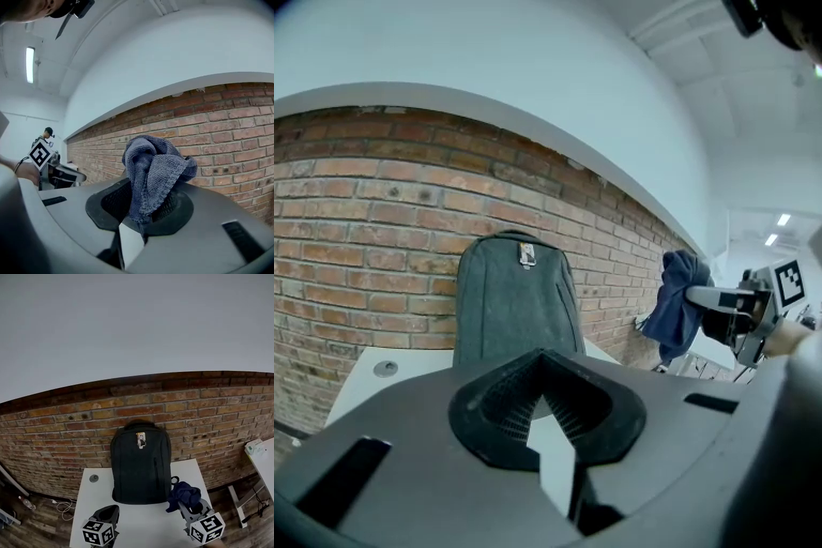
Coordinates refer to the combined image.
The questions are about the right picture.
[INFO] est. distance point (473, 168) to the upright grey fabric backpack at (514, 299): 37.3 cm.
[INFO] sensor-to-point (655, 350) distance: 136.4 cm.
[INFO] depth at the upright grey fabric backpack at (514, 299): 31.7 cm.
[INFO] camera-nearest of point (645, 330) and point (526, 255): Point (645, 330).
